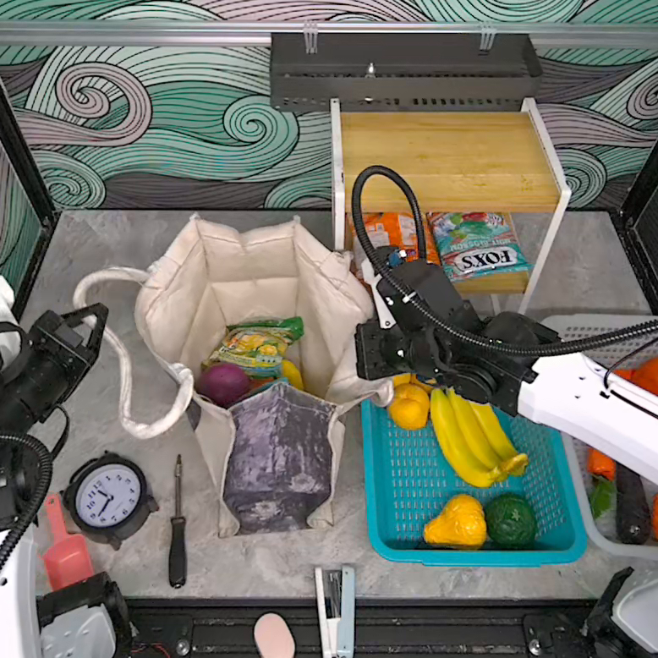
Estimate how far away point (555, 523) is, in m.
0.788
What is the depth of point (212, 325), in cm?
98.9
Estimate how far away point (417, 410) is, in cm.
90.0
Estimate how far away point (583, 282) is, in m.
1.127
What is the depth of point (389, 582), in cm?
80.4
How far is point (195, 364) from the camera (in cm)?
91.8
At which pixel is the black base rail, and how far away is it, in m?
(195, 644), 0.757 m
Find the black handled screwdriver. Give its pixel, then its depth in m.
(178, 529), 0.837 m
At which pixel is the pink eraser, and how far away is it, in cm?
(273, 638), 74.3 cm
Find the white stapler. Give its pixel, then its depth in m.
(336, 587), 0.771 m
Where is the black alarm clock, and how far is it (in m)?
(106, 496), 0.846 m
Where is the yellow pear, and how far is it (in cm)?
(462, 522), 79.3 cm
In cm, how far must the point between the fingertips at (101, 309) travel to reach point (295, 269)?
27.2
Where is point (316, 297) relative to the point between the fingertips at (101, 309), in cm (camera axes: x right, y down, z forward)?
24.5, -0.7, 13.8
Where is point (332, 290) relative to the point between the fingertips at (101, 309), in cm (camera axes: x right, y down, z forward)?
26.5, -1.7, 10.7
